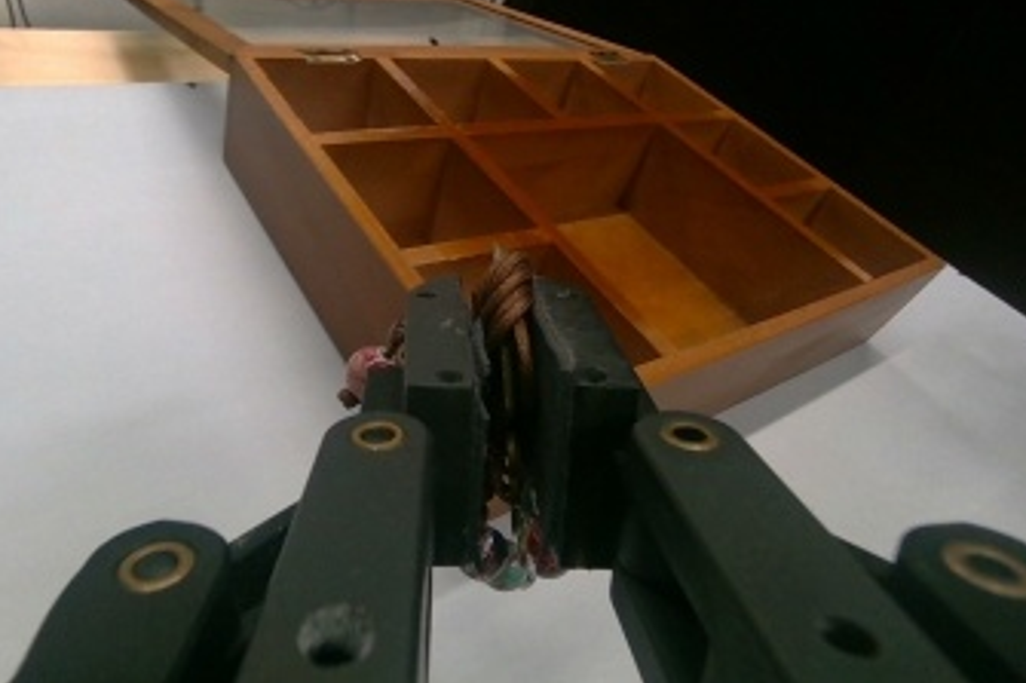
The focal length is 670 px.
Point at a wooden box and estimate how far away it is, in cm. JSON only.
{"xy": [448, 133], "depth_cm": 25.7}
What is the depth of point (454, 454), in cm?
8.0
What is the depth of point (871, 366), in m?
0.32
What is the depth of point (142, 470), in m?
0.18
